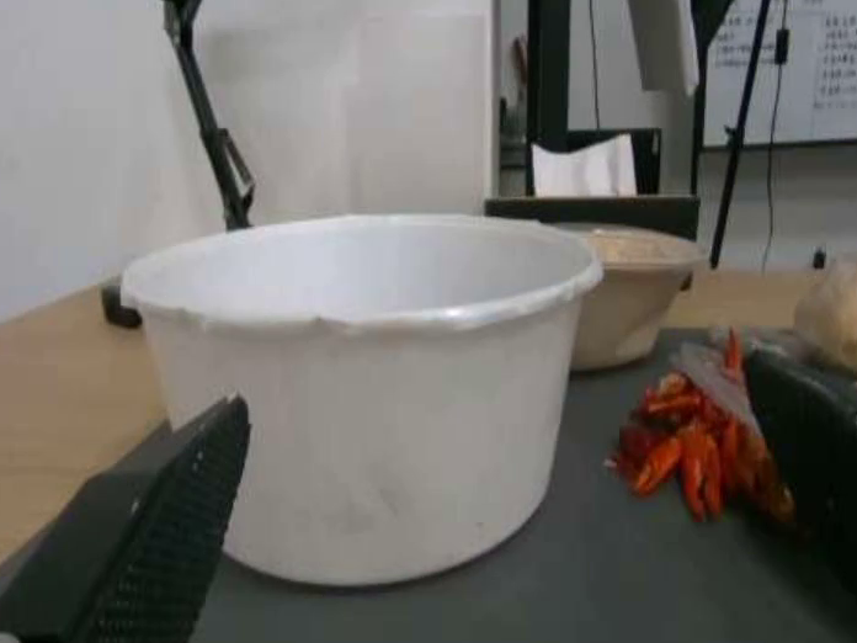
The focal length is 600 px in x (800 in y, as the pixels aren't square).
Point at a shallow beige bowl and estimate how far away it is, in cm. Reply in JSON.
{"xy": [645, 262], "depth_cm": 39.7}
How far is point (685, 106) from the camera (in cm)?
238.7
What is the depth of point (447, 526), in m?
0.240
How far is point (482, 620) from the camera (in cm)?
22.8
